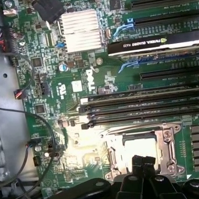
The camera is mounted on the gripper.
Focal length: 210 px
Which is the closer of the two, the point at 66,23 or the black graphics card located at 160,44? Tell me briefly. Looks like the black graphics card located at 160,44.
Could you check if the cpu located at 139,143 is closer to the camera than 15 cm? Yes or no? No
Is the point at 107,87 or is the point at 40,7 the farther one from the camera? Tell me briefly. The more distant is the point at 107,87.
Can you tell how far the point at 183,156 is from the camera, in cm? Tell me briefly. I'd say 25.0 cm.
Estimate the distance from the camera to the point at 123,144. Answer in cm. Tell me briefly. I'd say 25.8 cm.
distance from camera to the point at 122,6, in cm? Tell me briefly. It's 24.0 cm away.
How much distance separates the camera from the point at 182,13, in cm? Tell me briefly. About 21.8 cm from the camera.
